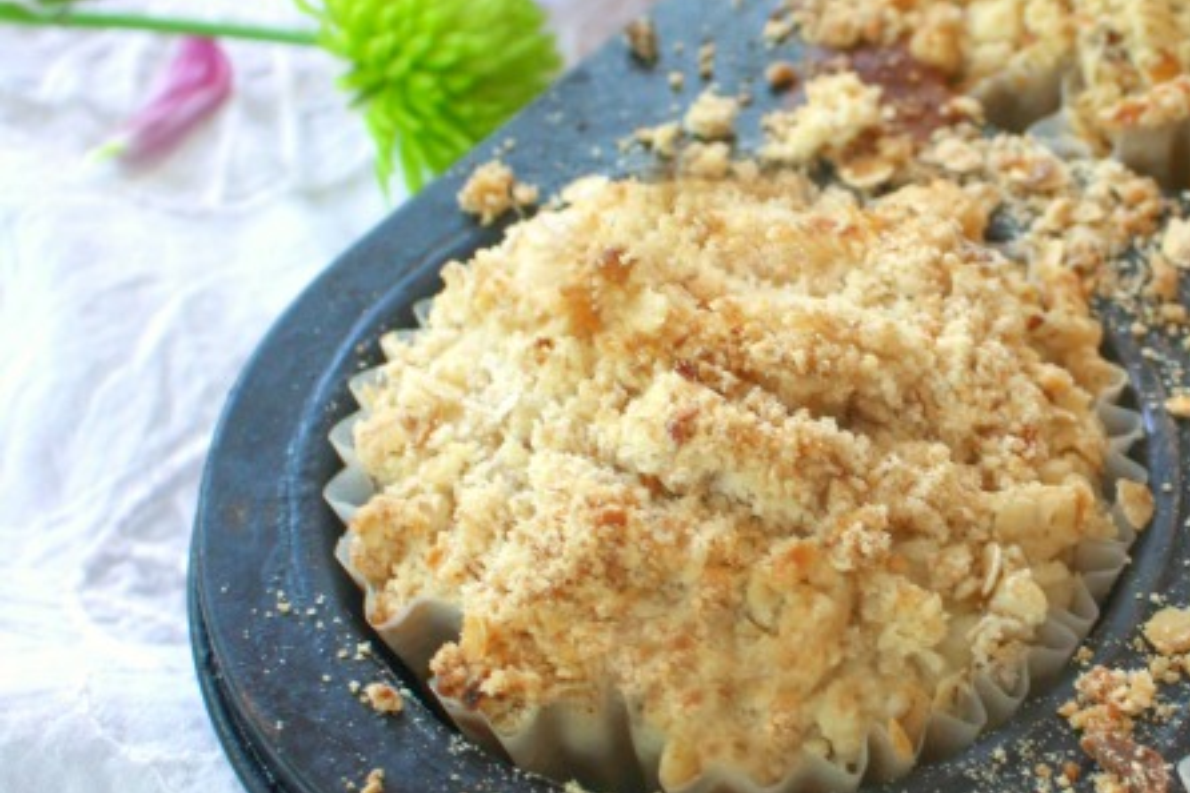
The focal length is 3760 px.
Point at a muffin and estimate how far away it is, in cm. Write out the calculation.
Location: (737, 484)
Opposite edges: (345, 513), (1124, 457)
Span in the image = sqrt((1124 - 345)**2 + (513 - 457)**2) = 781 px
Actual span ~ 6.8 cm
Depth = focal length * actual span / span in the image = 3760 * 6.8 / 781 = 32.7 cm
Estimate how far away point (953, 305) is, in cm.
34.1
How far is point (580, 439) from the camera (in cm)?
32.9
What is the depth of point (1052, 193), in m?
0.361
